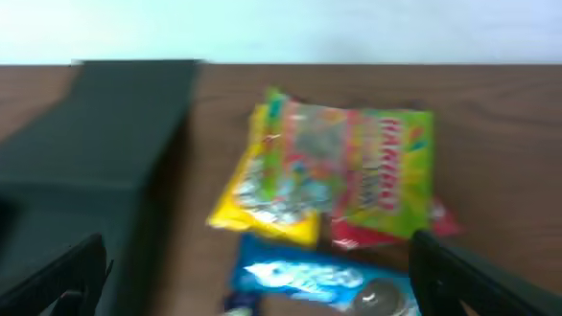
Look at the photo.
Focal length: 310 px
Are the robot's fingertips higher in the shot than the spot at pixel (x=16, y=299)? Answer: Yes.
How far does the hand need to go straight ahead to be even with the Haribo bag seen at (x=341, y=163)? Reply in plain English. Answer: 216mm ahead.
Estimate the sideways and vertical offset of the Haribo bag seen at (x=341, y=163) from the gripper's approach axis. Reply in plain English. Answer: Move the gripper 92mm right and 84mm down.
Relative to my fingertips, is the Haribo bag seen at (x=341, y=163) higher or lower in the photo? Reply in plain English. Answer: In the photo, the Haribo bag seen at (x=341, y=163) appears higher than the fingertips.
